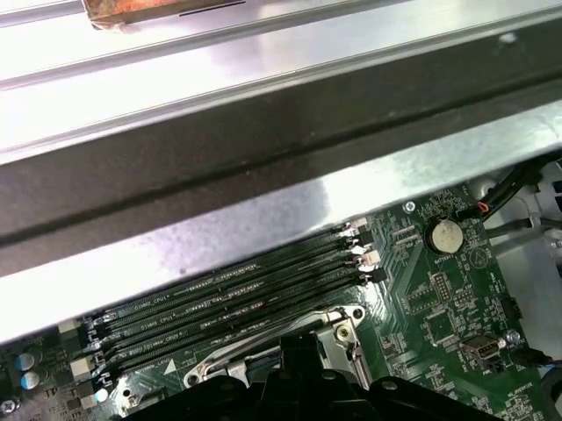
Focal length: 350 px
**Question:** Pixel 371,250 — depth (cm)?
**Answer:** Approximately 18.4 centimetres.

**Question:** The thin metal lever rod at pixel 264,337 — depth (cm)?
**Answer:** Approximately 18.3 centimetres.

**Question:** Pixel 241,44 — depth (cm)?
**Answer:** Approximately 22.5 centimetres.

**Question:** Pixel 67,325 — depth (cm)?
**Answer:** Approximately 15.5 centimetres.

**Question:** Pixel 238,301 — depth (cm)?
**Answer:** Approximately 18.3 centimetres.

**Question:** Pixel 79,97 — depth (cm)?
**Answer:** Approximately 20.5 centimetres.

